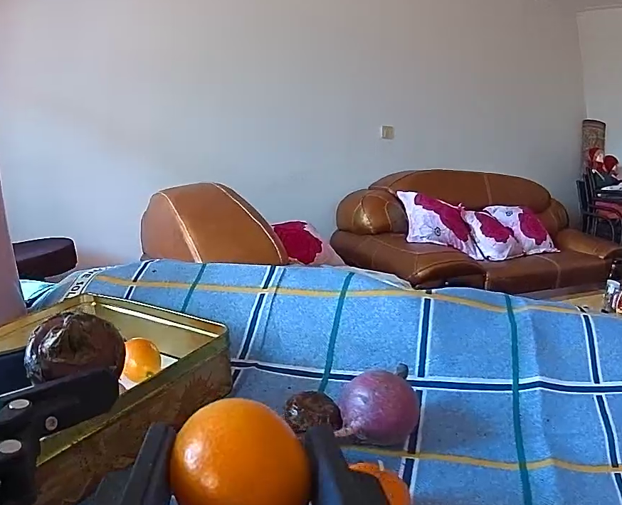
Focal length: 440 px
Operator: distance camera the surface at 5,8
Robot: Around 181.2cm.
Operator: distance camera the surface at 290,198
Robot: Around 274.2cm.
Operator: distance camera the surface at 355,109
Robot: Around 279.4cm.
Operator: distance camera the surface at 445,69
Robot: Around 299.8cm.
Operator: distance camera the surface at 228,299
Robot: Around 41.7cm.
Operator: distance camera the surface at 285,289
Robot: Around 41.3cm.
